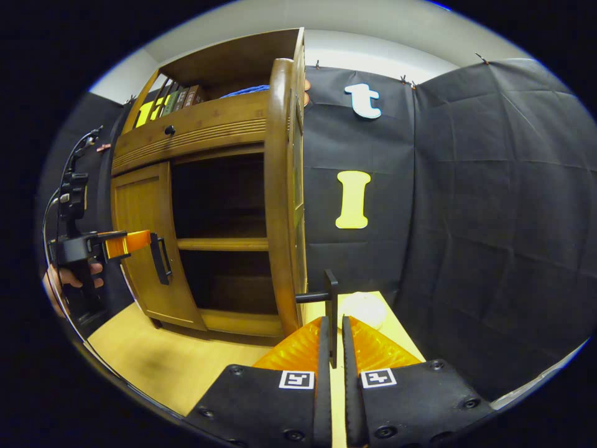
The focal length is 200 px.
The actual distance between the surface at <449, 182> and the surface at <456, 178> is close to 1.8 inches.
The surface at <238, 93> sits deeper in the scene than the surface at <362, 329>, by 12.6 inches.
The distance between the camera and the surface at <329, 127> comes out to 34.1 inches.
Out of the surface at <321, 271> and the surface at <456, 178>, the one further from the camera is the surface at <321, 271>.
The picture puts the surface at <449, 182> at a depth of 26.4 inches.
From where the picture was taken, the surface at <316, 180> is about 35.7 inches away.
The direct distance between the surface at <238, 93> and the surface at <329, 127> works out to 22.2 inches.
